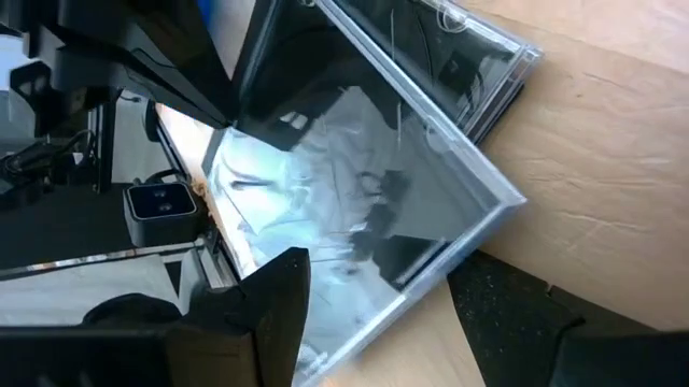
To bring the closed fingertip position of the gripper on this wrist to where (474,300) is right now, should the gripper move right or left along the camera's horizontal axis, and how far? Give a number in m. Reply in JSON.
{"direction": "right", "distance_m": 0.022}

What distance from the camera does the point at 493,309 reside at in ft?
0.259

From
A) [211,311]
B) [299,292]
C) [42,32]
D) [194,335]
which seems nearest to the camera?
[194,335]

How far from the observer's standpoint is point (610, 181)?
0.069m

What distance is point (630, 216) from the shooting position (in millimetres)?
67

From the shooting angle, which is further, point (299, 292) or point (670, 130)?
point (299, 292)

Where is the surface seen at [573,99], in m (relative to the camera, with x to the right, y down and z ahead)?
(0.048, -0.020, 0.074)

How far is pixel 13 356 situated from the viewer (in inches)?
1.40

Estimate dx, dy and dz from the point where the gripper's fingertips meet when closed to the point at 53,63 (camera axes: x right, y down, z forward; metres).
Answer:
(-0.150, -0.080, 0.055)

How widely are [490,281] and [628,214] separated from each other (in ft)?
0.100

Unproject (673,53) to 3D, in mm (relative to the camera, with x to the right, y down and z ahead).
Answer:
(60, -26, 64)

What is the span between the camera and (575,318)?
0.200 feet

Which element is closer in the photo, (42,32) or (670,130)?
(670,130)

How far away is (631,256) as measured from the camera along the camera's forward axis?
2.64 inches

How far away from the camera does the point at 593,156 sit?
7.1cm

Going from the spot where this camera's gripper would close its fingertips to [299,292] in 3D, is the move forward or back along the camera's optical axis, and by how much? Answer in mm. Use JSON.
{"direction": "back", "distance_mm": 22}

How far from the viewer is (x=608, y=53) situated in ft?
0.228

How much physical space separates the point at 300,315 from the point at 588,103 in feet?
0.269

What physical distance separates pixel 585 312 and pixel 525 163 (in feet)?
0.112

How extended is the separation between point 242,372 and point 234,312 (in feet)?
0.037

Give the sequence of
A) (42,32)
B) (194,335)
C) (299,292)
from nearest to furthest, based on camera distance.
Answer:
(194,335)
(299,292)
(42,32)

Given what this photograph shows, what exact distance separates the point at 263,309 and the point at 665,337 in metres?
0.059

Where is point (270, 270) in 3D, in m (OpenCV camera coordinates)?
(-0.018, 0.018, 0.082)

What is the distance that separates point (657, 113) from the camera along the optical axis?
0.065 meters

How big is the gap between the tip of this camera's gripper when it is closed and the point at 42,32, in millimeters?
184

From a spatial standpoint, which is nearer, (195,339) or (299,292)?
(195,339)
